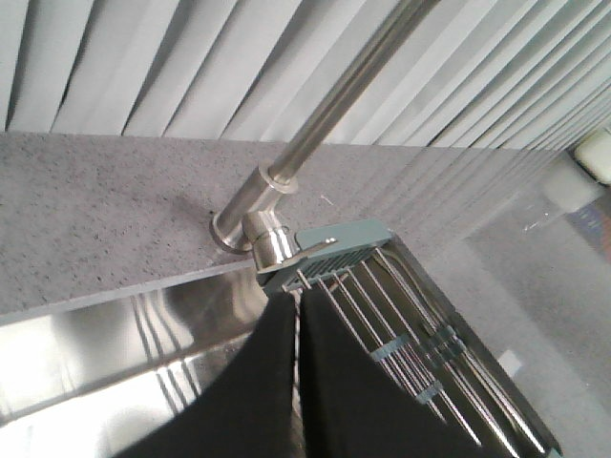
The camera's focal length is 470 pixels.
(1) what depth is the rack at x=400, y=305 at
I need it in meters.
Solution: 0.634 meters
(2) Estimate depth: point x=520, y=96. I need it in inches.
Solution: 41.8 inches
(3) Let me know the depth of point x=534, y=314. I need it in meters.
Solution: 0.761 meters
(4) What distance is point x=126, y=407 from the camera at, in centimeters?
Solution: 50.0 centimeters
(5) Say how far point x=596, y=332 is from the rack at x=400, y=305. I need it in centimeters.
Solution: 45.6 centimeters
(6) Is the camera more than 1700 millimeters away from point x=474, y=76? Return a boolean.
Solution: False
